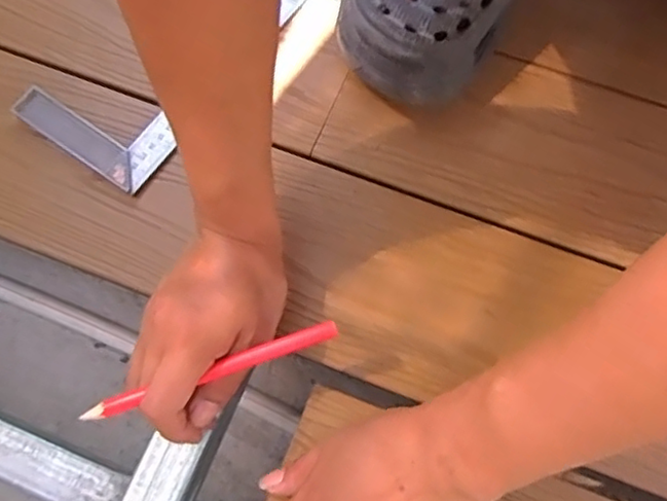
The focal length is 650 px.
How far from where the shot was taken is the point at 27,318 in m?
0.629

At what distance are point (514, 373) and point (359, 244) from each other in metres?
0.194

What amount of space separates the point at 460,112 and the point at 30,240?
33.8 cm

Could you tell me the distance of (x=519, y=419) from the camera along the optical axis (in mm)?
295

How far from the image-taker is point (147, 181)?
49.5 cm

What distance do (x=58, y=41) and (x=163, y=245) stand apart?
0.664 ft

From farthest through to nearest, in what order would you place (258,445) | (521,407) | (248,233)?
(258,445) → (248,233) → (521,407)

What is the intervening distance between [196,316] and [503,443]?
0.195 metres

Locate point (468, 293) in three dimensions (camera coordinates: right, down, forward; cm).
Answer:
(9.8, 3.1, 45.8)

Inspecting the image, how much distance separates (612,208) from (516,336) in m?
0.122

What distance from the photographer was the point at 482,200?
0.482 m

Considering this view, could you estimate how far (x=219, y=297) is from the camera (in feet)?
1.324

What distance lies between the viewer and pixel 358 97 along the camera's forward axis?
1.678 ft

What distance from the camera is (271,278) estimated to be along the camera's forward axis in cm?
43.1

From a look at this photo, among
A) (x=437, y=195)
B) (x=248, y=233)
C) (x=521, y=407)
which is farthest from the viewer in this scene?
(x=437, y=195)

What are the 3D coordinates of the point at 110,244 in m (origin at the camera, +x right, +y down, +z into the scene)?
(-0.164, -0.004, 0.492)

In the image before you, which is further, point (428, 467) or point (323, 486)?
point (323, 486)

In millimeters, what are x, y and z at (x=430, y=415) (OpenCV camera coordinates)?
(53, 88, 342)

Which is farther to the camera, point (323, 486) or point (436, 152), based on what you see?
point (436, 152)

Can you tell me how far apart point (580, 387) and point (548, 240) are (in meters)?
0.219

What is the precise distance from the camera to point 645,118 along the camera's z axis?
479mm

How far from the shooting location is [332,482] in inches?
14.64

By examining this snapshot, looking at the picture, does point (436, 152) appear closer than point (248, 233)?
No
